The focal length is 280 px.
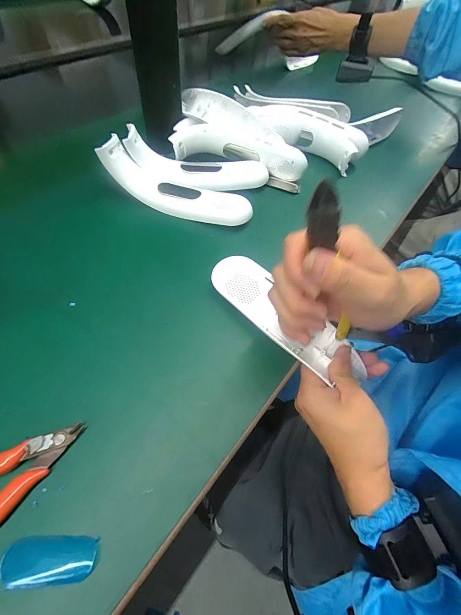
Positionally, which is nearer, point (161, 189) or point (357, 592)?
point (357, 592)

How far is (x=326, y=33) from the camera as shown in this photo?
58.3 cm

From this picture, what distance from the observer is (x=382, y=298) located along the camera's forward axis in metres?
0.185

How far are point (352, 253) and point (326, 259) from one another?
23 mm

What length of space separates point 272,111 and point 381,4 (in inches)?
84.78

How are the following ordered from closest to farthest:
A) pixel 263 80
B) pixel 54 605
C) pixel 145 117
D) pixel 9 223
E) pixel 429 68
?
pixel 54 605
pixel 9 223
pixel 145 117
pixel 429 68
pixel 263 80

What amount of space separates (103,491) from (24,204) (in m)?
0.348

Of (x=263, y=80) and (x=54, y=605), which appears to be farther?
(x=263, y=80)

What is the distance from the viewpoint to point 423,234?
0.770 m

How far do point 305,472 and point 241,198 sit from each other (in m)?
0.370

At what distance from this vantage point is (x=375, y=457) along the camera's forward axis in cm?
23.0

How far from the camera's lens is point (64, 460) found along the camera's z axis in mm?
212

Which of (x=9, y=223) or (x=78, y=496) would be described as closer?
(x=78, y=496)

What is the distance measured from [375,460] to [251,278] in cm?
20.2

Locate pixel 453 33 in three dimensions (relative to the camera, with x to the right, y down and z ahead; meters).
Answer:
(0.394, -0.484, 0.488)

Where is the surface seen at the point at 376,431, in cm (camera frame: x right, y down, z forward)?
(12.5, 10.6, 23.7)

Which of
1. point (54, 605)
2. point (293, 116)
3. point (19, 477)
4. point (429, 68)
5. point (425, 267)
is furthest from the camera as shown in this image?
point (429, 68)

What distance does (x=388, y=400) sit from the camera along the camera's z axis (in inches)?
14.75

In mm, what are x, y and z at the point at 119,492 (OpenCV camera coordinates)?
(-80, 134, 200)

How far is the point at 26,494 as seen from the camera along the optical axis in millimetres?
197

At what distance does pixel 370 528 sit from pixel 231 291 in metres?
0.236

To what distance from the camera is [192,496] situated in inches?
8.07

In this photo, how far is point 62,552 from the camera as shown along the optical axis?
0.184m
